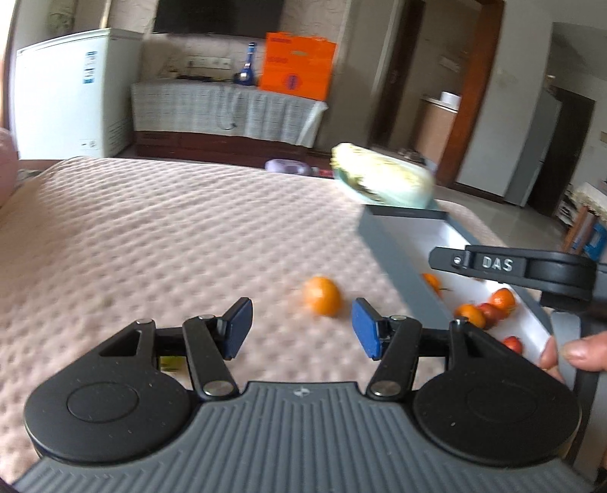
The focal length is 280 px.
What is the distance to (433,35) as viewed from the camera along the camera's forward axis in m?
2.591

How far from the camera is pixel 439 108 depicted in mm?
2782

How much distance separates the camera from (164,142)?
161.9 centimetres

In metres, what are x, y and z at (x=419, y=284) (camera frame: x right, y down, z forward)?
(0.118, 0.047, 0.265)

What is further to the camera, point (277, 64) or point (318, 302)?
point (277, 64)

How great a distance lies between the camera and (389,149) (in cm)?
328.1

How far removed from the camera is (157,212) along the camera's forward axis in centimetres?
34.0

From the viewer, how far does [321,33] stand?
1674 mm

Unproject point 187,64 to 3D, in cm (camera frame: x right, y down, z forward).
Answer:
(-85.1, -128.4, 168.7)

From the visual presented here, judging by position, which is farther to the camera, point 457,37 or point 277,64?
point 457,37

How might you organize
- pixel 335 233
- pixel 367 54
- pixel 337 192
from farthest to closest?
pixel 367 54 > pixel 337 192 > pixel 335 233

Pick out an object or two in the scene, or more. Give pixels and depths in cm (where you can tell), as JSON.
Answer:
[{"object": "white freezer", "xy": [68, 95]}, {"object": "bed cover", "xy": [152, 235], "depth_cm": 29.9}, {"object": "orange box", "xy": [298, 66], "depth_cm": 145.4}]

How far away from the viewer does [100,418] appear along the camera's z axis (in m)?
0.040

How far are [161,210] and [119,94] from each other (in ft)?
5.485

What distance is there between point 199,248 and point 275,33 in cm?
155.2

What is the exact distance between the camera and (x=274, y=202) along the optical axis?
0.428 m

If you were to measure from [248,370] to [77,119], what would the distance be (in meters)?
1.859

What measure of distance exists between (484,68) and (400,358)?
2857mm
